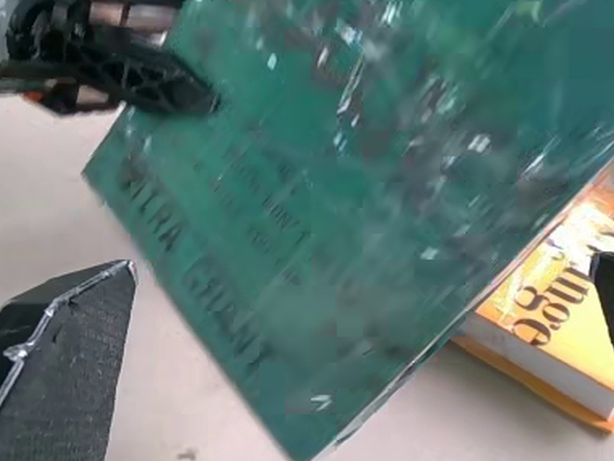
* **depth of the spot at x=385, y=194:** 0.200 meters
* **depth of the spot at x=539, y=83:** 0.165 meters
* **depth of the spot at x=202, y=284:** 0.237 meters
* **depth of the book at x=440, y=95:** 0.183 meters
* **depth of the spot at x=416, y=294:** 0.192 meters
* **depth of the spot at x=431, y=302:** 0.190 meters
